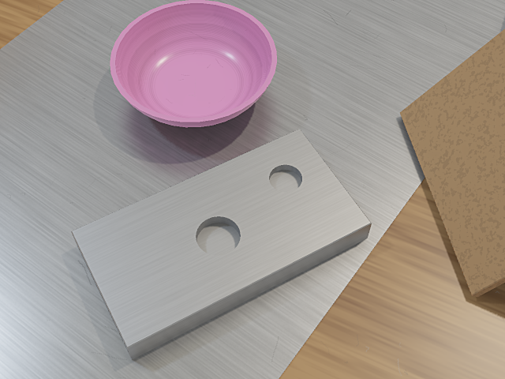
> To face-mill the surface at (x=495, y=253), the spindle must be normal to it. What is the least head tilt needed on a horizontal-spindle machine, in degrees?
39
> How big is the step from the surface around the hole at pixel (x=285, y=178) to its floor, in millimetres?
5
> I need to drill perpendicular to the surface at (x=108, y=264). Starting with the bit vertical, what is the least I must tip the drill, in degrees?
0
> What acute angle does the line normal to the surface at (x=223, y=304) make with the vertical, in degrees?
90
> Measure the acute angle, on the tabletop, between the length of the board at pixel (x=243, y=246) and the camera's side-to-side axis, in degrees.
29
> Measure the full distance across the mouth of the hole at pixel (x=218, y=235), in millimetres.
23
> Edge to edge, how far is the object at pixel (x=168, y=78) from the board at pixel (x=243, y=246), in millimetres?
22
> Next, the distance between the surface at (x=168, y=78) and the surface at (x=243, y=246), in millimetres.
134
